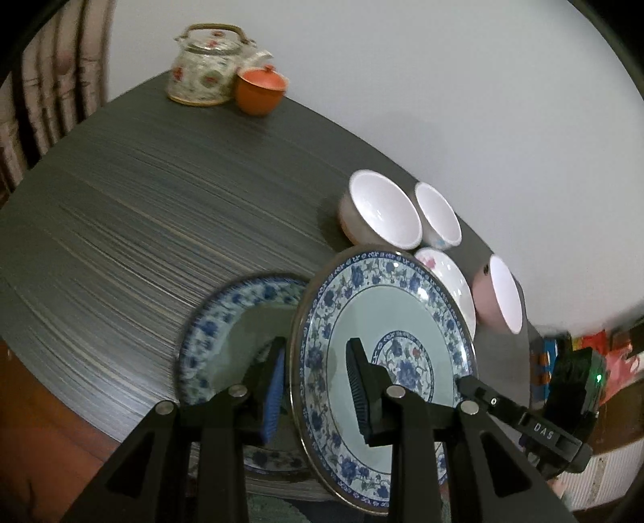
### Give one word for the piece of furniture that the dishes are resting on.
table

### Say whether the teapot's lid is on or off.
on

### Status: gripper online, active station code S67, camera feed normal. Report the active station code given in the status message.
The active station code is S67.

### In this picture, how far from the camera is the surface at (358, 68)?
I'd say 334 mm.

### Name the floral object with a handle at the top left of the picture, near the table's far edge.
a teapot

### I need the actual distance from the surface at (425, 163) to the surface at (372, 181), not the on-screen one.
roughly 250 mm

